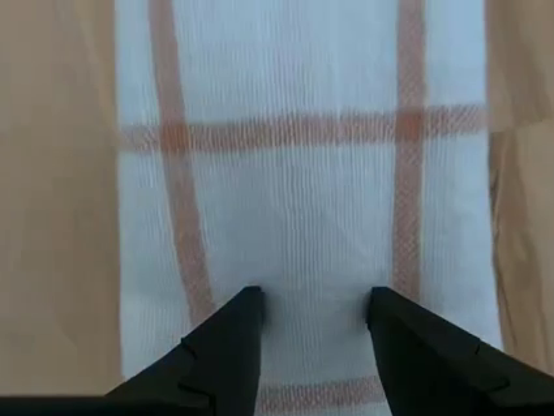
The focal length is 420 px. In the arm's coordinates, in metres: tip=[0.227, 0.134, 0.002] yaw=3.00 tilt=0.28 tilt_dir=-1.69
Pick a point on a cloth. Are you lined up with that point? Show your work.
Cloth: at (308, 248)
Where the gripper would land: (316, 300)
Gap right in the image ≈ -0.003 m
Gap up in the image ≈ 0.014 m
Image right, in the arm's axes = (cos(yaw), sin(yaw)) = (cos(3.00), sin(3.00)) = (-0.990, 0.141)
Image up, in the arm's axes = (-sin(yaw), cos(yaw)) = (-0.141, -0.990)
Move = gap right * image right + gap up * image up = -0.003 * (-0.990, 0.141) + 0.014 * (-0.141, -0.990) = (0.001, -0.014) m
Target = tip + move = (0.227, 0.134) + (0.001, -0.014) = (0.228, 0.120) m
Length of the move = sqrt(0.001^2 + (-0.014)^2) = 0.014 m
Lined up (within 0.02 m)? 0.014 < 0.02, so yes
